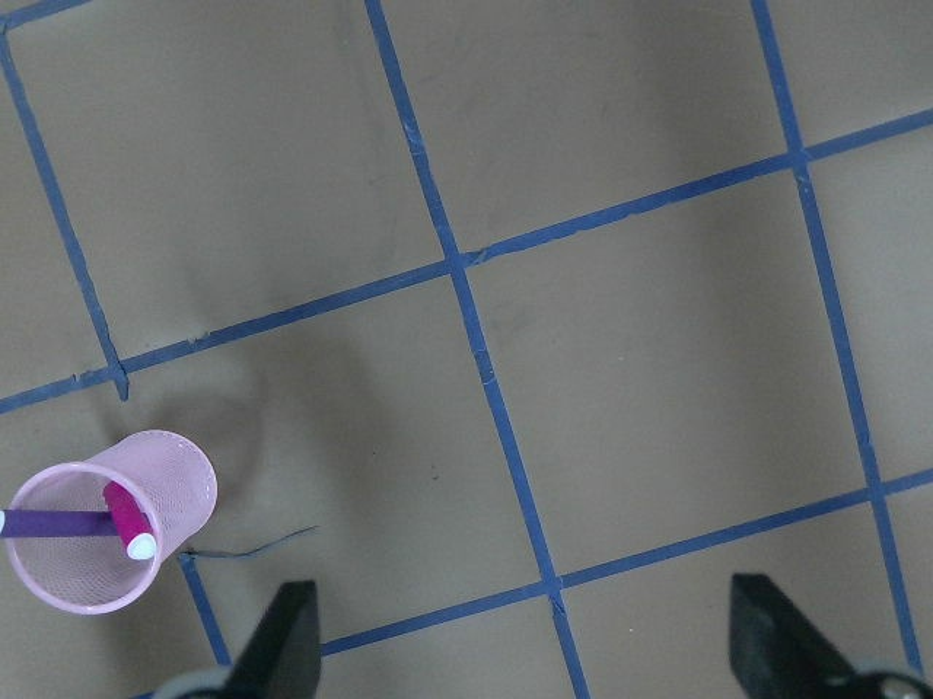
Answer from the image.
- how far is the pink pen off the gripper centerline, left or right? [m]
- left by 0.208 meters
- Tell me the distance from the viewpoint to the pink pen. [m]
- about 0.395 meters
